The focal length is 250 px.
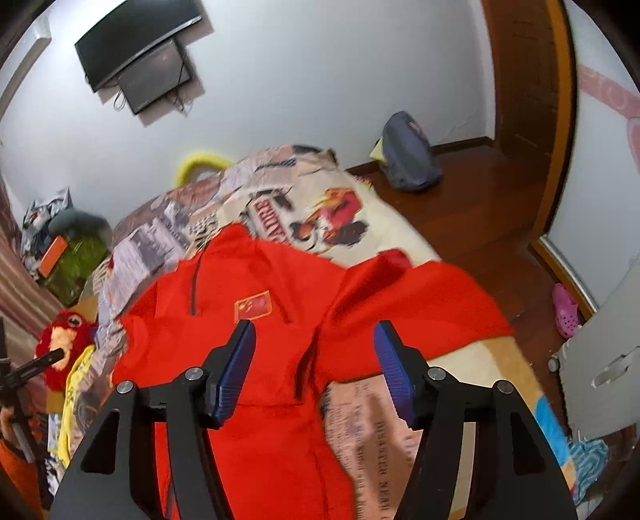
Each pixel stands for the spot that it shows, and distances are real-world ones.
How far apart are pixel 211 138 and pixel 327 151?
0.813m

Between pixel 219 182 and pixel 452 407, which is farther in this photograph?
pixel 219 182

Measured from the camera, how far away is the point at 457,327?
252mm

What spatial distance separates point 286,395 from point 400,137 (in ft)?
4.438

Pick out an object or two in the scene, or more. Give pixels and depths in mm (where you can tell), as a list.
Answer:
- jacket (280, 320): 331 mm
- plush toy (60, 344)
- screen (136, 52)
- bed (400, 224): 477 mm
- bag (408, 156): 1180 mm

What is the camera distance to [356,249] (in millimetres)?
444

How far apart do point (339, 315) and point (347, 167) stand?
135.3 centimetres

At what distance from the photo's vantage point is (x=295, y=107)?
3.760ft

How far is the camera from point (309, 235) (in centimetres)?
50.1

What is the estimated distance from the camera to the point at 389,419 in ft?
0.716

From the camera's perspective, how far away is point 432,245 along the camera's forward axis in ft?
3.247

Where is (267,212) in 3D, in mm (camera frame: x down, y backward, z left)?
(-112, -518, 96)

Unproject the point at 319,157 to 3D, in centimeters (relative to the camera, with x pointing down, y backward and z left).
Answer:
(-31.1, -67.2, -2.0)

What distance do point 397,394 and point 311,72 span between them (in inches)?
55.76

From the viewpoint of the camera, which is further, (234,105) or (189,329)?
(234,105)

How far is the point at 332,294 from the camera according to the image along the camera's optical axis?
1.142ft

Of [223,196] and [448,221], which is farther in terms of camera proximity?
[448,221]

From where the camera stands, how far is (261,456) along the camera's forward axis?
19.4 centimetres
